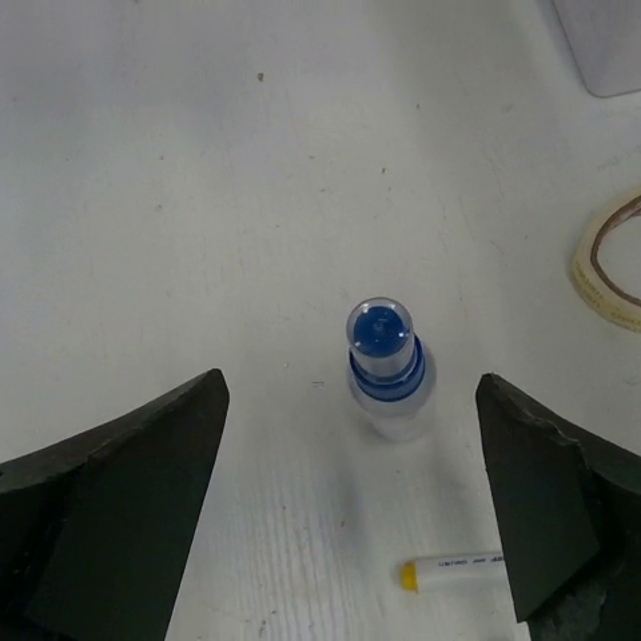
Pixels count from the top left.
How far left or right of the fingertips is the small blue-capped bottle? right by 11 millimeters
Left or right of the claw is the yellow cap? right
